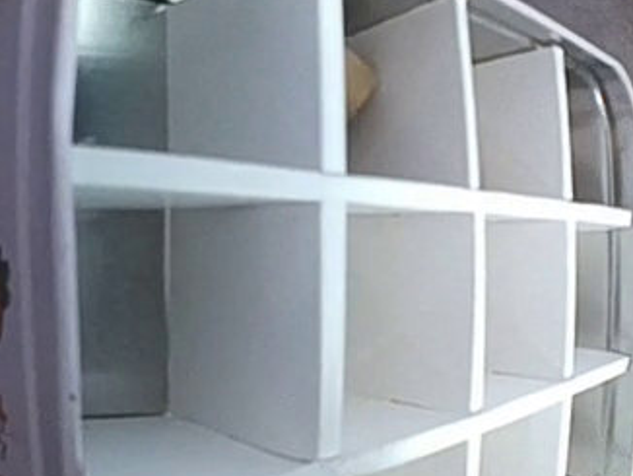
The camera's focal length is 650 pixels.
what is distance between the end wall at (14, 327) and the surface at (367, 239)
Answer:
Approx. 8.9 centimetres.
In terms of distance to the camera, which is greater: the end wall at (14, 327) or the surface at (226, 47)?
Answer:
The surface at (226, 47).
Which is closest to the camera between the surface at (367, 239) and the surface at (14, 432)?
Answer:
The surface at (14, 432).
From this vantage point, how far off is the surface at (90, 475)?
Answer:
Approx. 8.9 centimetres.
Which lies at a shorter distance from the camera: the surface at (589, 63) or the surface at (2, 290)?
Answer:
The surface at (2, 290).
